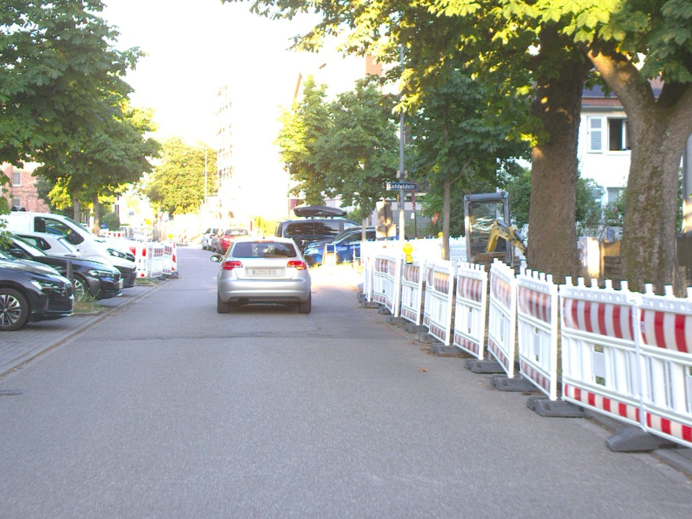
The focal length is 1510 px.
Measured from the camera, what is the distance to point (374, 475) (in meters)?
9.33

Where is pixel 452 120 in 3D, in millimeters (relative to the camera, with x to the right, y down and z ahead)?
(2809, -3651, 39964)

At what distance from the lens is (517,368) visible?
618 inches

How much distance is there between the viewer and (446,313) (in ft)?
68.9

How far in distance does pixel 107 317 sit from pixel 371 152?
32.1 meters

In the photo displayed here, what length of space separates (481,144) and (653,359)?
2890cm

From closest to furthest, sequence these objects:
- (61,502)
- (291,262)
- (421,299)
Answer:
(61,502) < (421,299) < (291,262)

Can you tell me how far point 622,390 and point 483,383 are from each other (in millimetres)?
3554

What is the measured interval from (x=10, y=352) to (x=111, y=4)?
10.9m

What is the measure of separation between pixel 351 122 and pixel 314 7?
112 ft

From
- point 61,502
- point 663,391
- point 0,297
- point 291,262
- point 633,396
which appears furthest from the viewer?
point 291,262

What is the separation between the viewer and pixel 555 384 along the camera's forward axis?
13.4 metres

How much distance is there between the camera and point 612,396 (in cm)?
1178

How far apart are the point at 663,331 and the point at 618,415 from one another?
1.79 meters

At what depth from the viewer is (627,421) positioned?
39.8 ft

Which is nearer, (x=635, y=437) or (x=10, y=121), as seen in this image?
(x=635, y=437)

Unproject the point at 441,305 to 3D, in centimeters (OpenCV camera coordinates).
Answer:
(146, 70, 2309)

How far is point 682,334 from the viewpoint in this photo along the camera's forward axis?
1009 cm

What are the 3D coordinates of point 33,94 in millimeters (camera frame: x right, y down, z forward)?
(-6062, -3179, 29363)

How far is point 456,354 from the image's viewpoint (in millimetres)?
18714

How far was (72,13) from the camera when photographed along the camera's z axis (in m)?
26.8

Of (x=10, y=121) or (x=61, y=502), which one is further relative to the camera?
(x=10, y=121)

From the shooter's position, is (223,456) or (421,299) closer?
(223,456)
